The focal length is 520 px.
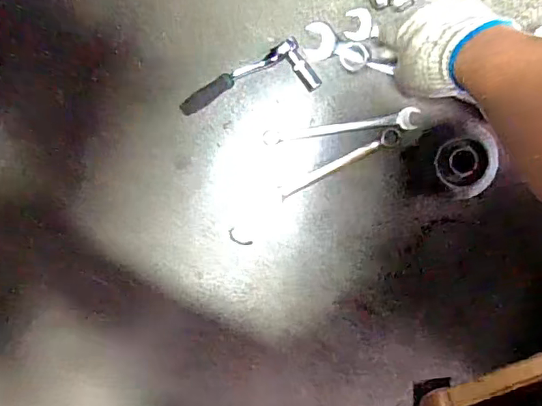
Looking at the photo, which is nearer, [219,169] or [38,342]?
[219,169]

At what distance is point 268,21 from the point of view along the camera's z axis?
0.608 metres

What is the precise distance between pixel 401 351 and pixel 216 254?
25.1cm

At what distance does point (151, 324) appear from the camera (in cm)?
69.2

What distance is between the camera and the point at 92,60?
0.612m

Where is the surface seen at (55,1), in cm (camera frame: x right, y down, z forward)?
(-24.9, -23.2, 58.8)

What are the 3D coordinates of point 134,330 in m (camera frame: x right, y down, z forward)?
(-0.186, 0.174, 0.698)

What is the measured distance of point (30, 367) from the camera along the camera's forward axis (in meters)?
0.692

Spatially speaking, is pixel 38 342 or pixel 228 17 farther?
pixel 38 342

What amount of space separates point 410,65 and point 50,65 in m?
0.409

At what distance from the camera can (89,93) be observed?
620 mm

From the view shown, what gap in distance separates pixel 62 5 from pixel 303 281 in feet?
1.416

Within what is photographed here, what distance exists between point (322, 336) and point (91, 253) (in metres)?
0.317

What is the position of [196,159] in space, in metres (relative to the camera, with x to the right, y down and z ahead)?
(-0.091, -0.054, 0.627)

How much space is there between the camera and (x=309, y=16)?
0.596 metres

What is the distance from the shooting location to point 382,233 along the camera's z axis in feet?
2.048

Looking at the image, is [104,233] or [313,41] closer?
[313,41]

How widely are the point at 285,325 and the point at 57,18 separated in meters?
0.455

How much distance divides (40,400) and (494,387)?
0.676 m

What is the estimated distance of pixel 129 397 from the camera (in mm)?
710

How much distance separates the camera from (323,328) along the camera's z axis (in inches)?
25.10
